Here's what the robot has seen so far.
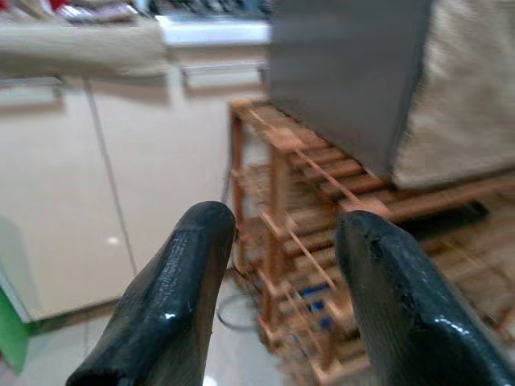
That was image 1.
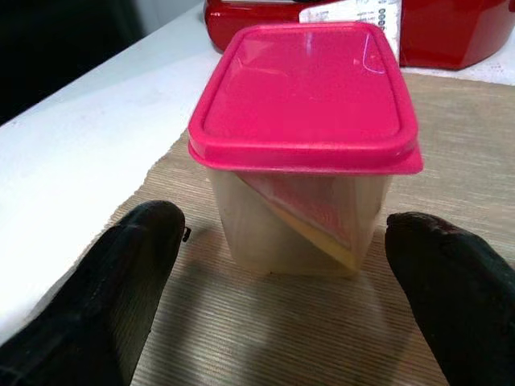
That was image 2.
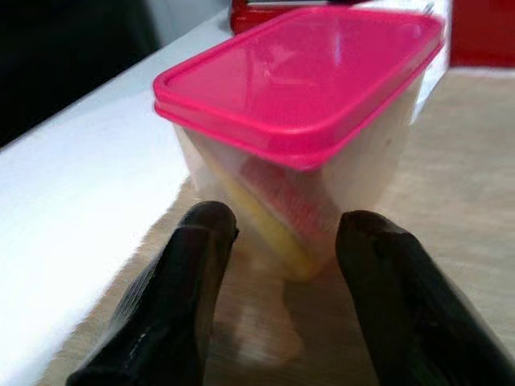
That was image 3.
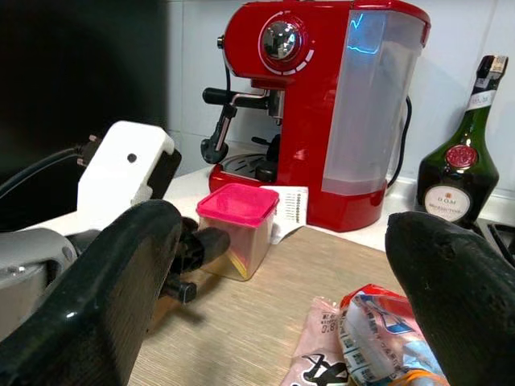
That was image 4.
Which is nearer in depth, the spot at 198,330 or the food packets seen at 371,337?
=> the food packets seen at 371,337
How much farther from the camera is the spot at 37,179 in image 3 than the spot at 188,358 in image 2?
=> 3.2 inches
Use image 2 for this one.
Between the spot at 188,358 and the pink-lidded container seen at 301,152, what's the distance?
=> 3.0 inches
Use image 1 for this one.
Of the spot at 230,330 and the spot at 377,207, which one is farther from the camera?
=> the spot at 230,330
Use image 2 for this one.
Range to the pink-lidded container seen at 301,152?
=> 3.1 inches
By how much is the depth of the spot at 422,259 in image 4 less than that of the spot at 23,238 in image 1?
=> 26.0 inches
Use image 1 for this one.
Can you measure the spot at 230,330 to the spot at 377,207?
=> 27.2 inches
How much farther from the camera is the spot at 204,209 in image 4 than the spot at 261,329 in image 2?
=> 7.2 inches
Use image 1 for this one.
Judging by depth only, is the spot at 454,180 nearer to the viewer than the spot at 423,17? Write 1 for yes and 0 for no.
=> 0
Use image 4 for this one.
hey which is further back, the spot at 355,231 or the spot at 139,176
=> the spot at 355,231
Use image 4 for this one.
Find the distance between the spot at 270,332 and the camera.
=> 9.7 inches
